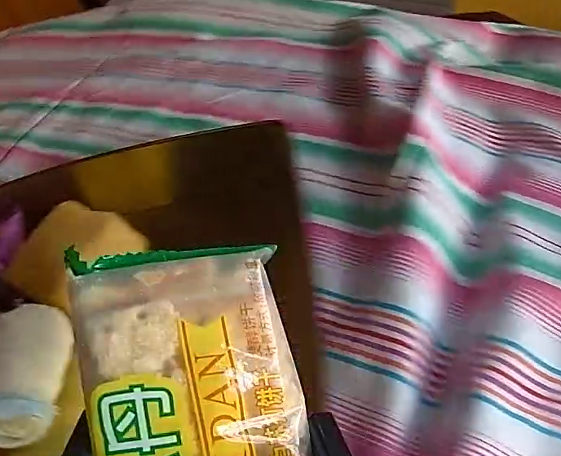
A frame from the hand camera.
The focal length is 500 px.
Where along the depth axis is point (264, 416), counting from the camera in mm? 100 millimeters
Which of point (179, 294) and point (377, 339) is at the greater distance from the camera? point (377, 339)
Between point (341, 337) and point (377, 339), how far is it in mm? 19 millimeters
Length of the straight line joining point (530, 248) and point (131, 385) in mm? 227 millimeters
